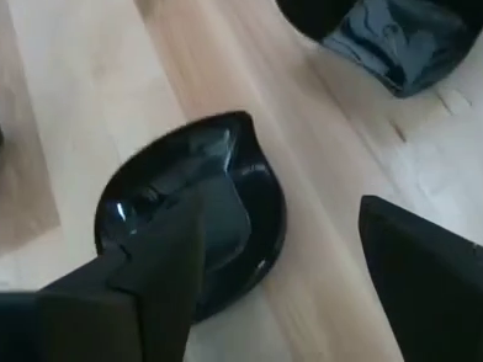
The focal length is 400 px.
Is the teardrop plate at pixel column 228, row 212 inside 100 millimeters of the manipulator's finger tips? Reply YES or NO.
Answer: YES.
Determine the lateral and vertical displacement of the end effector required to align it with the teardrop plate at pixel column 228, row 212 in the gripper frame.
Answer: 17 millimeters left, then 33 millimeters down.
